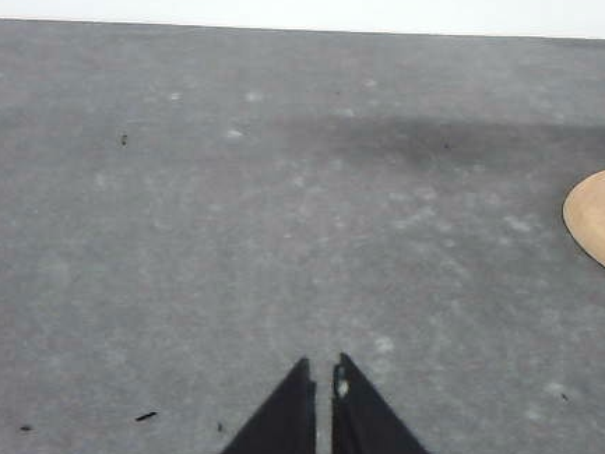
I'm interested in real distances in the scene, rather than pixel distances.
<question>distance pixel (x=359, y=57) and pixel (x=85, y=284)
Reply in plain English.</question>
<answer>Between pixel (x=359, y=57) and pixel (x=85, y=284), the distance is 41.0 centimetres.</answer>
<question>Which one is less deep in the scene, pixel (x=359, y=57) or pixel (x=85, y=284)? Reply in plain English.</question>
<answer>The nearer to the camera, of pixel (x=359, y=57) and pixel (x=85, y=284), is pixel (x=85, y=284).</answer>
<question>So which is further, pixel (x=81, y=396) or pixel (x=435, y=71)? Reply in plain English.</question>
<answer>Between pixel (x=81, y=396) and pixel (x=435, y=71), the object deeper in the scene is pixel (x=435, y=71).</answer>
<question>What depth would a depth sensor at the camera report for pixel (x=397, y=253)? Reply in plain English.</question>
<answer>In camera coordinates, pixel (x=397, y=253) has a depth of 35.8 centimetres.</answer>
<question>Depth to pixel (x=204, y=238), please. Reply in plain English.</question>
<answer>Measured from the camera, pixel (x=204, y=238) is 35.9 centimetres away.</answer>
